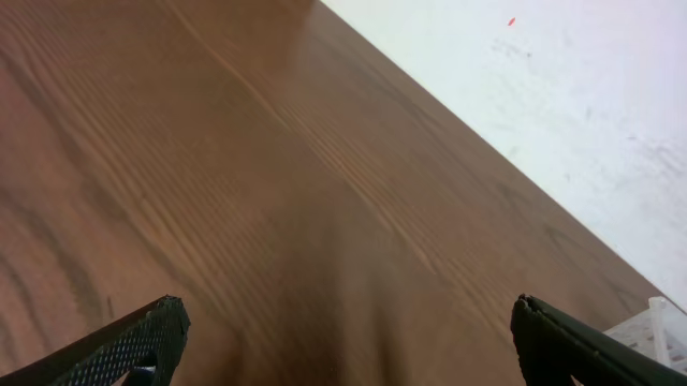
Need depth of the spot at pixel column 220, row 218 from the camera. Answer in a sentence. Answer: Relative to the camera, the spot at pixel column 220, row 218 sits at a depth of 11.1 in.
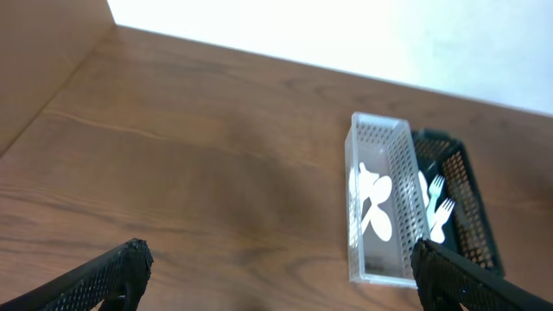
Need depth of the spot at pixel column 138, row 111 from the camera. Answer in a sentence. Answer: Relative to the camera, the spot at pixel column 138, row 111 sits at a depth of 25.6 in.
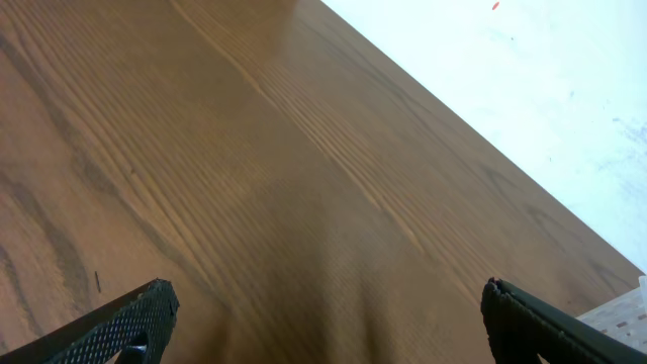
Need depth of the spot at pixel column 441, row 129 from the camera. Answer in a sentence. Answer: Relative to the camera, the spot at pixel column 441, row 129 sits at a depth of 20.7 in.
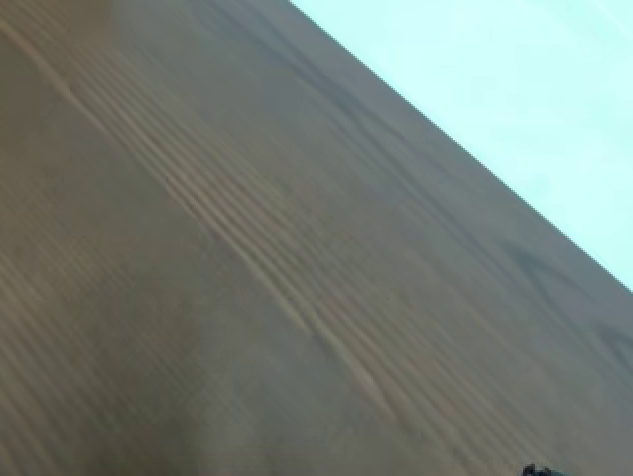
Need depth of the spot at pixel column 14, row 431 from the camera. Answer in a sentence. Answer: Relative to the camera, the spot at pixel column 14, row 431 sits at a depth of 8.6 in.
